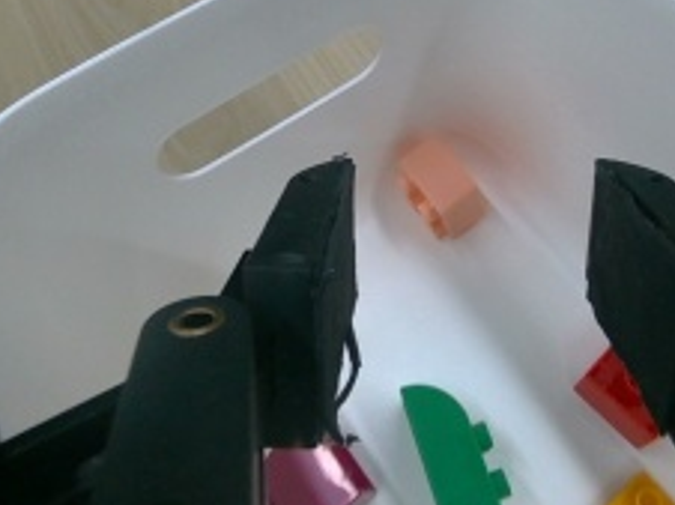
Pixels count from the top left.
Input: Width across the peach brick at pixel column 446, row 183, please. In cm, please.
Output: 2.6 centimeters
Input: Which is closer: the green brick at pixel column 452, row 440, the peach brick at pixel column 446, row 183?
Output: The green brick
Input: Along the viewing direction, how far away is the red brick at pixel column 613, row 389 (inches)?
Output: 9.1 inches
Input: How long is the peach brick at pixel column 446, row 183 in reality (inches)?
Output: 1.8 inches
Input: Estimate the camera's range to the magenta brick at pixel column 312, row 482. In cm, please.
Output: 22.1 centimeters
